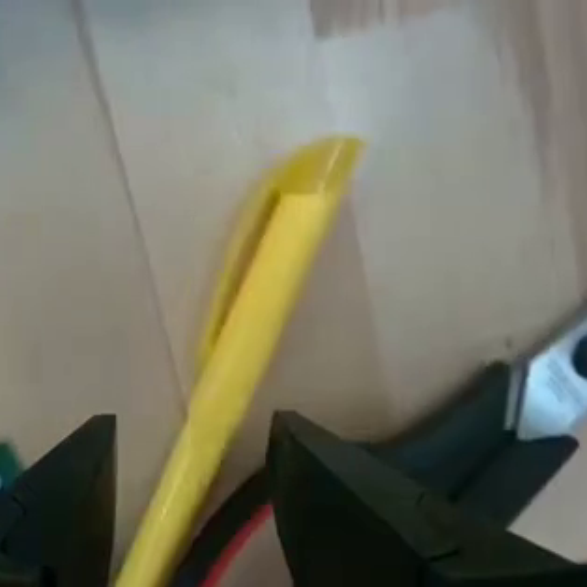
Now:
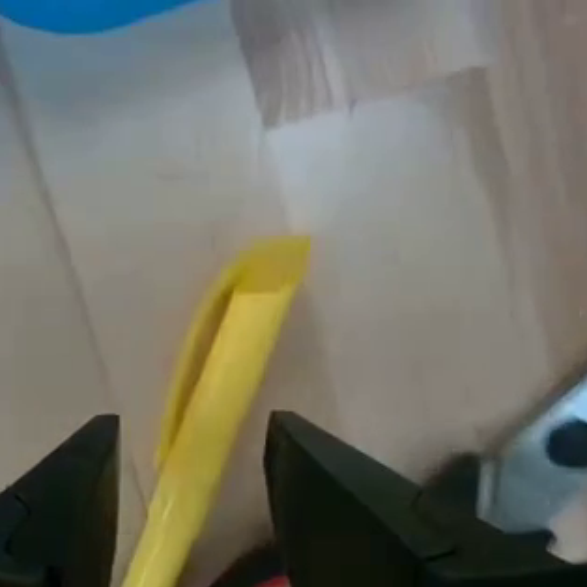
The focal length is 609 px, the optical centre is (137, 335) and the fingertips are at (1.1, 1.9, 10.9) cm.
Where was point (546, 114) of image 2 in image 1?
out of view
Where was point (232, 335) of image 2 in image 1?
[278, 236]
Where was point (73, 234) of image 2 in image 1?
[126, 136]
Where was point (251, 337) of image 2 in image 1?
[297, 235]
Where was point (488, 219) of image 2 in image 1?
[528, 134]
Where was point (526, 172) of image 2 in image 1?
[568, 89]
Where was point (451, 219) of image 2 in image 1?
[492, 134]
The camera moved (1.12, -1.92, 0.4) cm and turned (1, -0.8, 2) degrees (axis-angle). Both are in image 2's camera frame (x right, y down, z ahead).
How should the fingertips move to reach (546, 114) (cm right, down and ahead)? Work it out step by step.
Match in image 1: out of view, so can't triangulate
Depth ≈ 11.9 cm
Right of the camera = (x − centre x) × depth ÷ focal length = (546 − 137) × 11.9 ÷ 609 = 8.0 cm
Down from the camera = (y − centre y) × depth ÷ focal length = (114 − 335) × 11.9 ÷ 609 = -4.3 cm
From the fingertips = (right, down, depth) − fingertips = (8.0, -4.3, 11.9) − (1.1, 1.9, 10.9) = (6.9, -6.2, 1.0) cm
Would the fingertips close on that exact spot? no
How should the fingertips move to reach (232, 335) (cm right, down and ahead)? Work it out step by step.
Match in image 1: (278, 236)
Lens distortion: small
Without the rotation = (278, 236) rotated by (-1, 0.8, -2) degrees = (283, 242)
Disparity in y = 242 − 335 = -93 px
Pixels from centre = 242 − 335 = -93 px
Depth = (focal length × move down − pixels from centre × move ahead) ÷ disparity = (609 × (-1.92) − (-93) × 0.4) ÷ (-93) = (-1169.28 − (-37.2)) ÷ (-93) = -1132.08 ÷ (-93) = 12.2 cm
Right of the camera = (x − centre x) × depth ÷ focal length = (232 − 137) × 12.2 ÷ 609 = 1.9 cm
Down from the camera = (y − centre y) × depth ÷ focal length = (335 − 335) × 12.2 ÷ 609 = 0.0 cm
From the fingertips = (right, down, depth) − fingertips = (1.9, 0.0, 12.2) − (1.1, 1.9, 10.9) = (0.8, -1.9, 1.3) cm
Would the fingertips close on that exact spot? no
